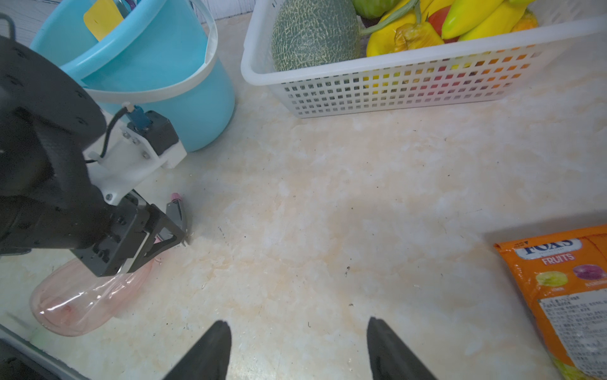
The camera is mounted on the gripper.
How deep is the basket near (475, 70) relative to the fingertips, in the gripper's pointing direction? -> Approx. 18 cm.
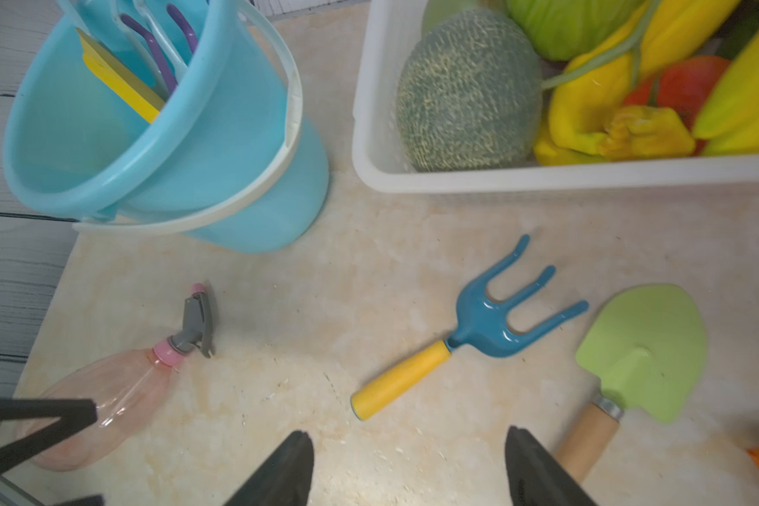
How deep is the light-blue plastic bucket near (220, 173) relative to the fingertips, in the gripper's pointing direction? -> Approx. 15 cm.
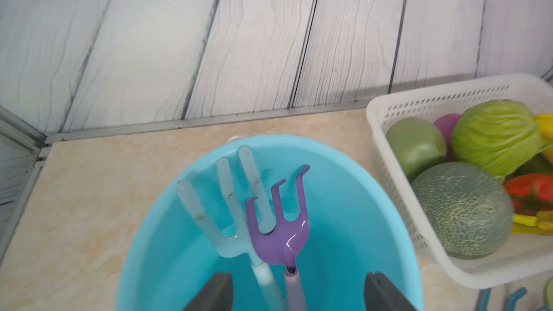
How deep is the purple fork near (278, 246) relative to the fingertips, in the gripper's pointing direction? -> Approx. 6 cm.
